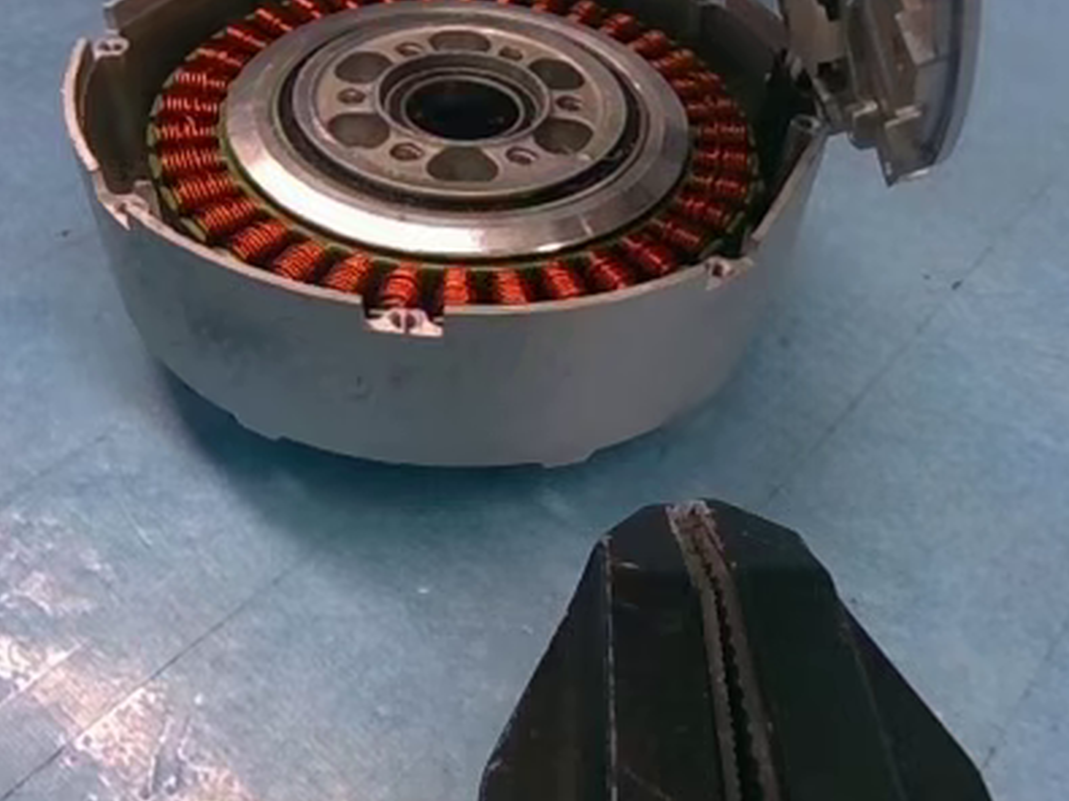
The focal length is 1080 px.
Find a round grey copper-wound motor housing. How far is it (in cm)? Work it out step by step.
Position in the image: (539, 380)
Opposite edges: (87, 185), (810, 185)
Apparent span = 810 − 87 = 723 px
Real span ≈ 8.2 cm
Depth = focal length × real span ÷ apparent span = 1080 × 8.2 ÷ 723 = 12.2 cm
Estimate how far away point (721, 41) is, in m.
0.161
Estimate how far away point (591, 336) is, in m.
0.115
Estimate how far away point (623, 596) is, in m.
0.077
